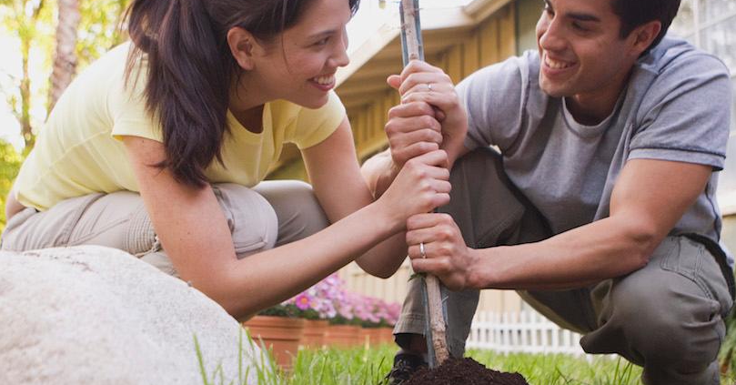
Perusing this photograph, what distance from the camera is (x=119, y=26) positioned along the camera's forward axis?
9.50 ft

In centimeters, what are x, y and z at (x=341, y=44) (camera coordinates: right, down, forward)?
(-9, -48, 270)

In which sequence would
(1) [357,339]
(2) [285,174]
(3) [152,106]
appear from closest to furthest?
(3) [152,106] → (1) [357,339] → (2) [285,174]

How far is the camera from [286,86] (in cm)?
272

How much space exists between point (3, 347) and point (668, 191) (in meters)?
1.92

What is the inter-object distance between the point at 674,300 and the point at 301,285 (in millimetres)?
1146

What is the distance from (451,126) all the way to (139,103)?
3.53 feet

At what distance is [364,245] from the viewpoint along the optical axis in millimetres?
2589

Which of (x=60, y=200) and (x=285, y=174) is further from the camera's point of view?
(x=285, y=174)

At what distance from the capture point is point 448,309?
2.96 m

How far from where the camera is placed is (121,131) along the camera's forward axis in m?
2.56

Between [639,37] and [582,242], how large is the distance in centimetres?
83

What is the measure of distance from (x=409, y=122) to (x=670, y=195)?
834 mm

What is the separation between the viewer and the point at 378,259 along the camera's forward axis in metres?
3.19

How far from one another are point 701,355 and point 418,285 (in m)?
0.92

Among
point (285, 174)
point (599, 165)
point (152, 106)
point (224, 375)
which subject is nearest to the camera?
point (224, 375)

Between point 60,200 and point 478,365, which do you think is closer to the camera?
point 478,365

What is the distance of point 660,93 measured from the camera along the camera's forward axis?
108 inches

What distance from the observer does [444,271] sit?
2.49m

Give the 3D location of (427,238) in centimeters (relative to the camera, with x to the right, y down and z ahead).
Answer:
(18, 14, 250)

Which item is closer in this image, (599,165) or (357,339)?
(599,165)

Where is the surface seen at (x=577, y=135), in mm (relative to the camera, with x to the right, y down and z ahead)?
(746, -205, 2985)

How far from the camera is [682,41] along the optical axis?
3009mm
